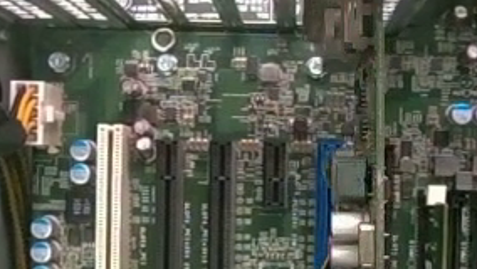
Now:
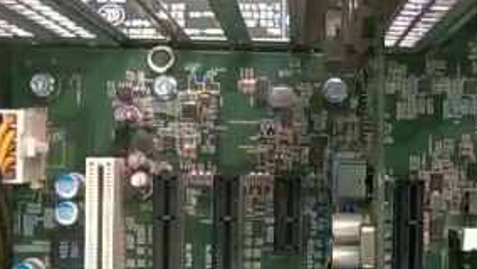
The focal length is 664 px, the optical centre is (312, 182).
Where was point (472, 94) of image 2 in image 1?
[438, 71]
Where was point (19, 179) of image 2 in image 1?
[39, 141]
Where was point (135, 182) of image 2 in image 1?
[140, 146]
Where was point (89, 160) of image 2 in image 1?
[101, 126]
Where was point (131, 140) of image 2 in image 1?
[137, 110]
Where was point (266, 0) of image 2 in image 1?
out of view
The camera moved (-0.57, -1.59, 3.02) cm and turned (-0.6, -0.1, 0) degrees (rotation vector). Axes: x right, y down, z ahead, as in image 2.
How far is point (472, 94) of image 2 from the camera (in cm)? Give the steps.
Same point in image 1: (438, 71)
Lens distortion: small
With the camera's turn undone = (438, 71) rotated by (0.6, 0.1, 0) degrees = (439, 64)
Disparity in x = 439 - 472 = -33 px
Pixels from centre = 439 - 312 = 127 px
Depth = (focal length * move right - pixels from centre * move ahead) / disparity = (664 * (-0.57) - 127 * 3.02) / (-33) = (-378.48 - 383.54) / (-33) = -762.02 / (-33) = 23.1 cm
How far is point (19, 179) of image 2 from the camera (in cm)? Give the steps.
Same point in image 1: (39, 141)
Lens distortion: small
With the camera's turn undone = (39, 141) rotated by (0.6, 0.1, 0) degrees = (40, 134)
Disparity in y = 134 - 179 = -45 px
Pixels from centre = 134 - 182 = -48 px
Depth = (focal length * move down - pixels from centre * move ahead) / disparity = (664 * (-1.59) - (-48) * 3.02) / (-45) = (-1055.76 - (-144.96)) / (-45) = -910.8 / (-45) = 20.2 cm
